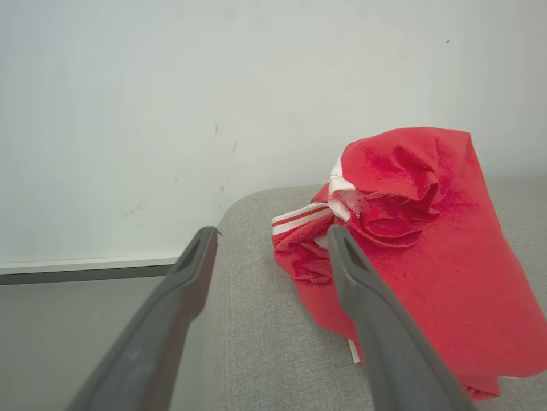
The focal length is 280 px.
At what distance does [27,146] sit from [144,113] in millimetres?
230

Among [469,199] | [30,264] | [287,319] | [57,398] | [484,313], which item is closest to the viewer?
[484,313]

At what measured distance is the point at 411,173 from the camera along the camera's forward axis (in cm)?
17.4

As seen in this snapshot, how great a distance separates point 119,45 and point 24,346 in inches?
24.33

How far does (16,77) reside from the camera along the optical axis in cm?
44.5

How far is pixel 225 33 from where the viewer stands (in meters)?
0.440

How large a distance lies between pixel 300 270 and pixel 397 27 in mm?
446

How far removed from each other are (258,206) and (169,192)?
267mm

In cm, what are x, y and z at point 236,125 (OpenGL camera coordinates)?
(-6.7, 14.6, -52.0)

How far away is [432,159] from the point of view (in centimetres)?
17.5

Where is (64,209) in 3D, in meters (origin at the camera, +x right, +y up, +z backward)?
(-0.439, -0.009, -0.579)

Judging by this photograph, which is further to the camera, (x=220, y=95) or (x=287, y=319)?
(x=220, y=95)

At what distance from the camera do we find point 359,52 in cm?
46.8

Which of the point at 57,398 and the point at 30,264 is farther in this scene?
the point at 30,264

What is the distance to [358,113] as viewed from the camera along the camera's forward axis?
52.4 cm

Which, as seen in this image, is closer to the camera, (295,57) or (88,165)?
(295,57)

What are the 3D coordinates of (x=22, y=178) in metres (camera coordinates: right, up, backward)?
(-0.488, 0.052, -0.535)

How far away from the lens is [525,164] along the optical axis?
2.010 feet

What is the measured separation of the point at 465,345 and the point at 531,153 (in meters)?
0.700

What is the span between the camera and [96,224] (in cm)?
60.7

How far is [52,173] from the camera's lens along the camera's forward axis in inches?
21.10

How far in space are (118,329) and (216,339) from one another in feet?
1.451

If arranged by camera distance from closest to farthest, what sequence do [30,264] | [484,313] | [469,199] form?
[484,313] → [469,199] → [30,264]
